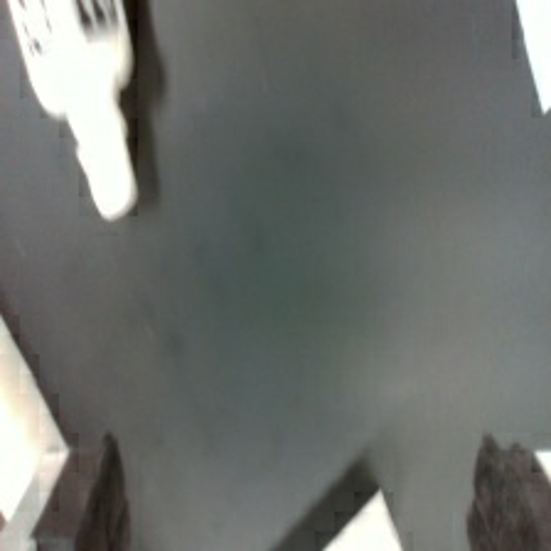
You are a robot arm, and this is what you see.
What's the camera depth reading for the spot at (475, 392)? Reply in plain English.
The camera is 24.6 cm from the spot at (475, 392).
Work out how far the spot at (397, 355) is from the camera's viewpoint. Reply in plain English.
Around 24.1 cm.
How far into the scene is the spot at (8, 107), counting from the camera? Reply in plain English.
Maybe 21.4 cm.
how far between the spot at (397, 355) and the spot at (8, 107)
Reply in plain English.
Approximately 23.8 cm.
Report the depth value at the spot at (535, 394). Reply in plain English.
I'd say 24.7 cm.
Estimate depth: the spot at (116, 170). Reply in plain English.
Estimated at 19.7 cm.
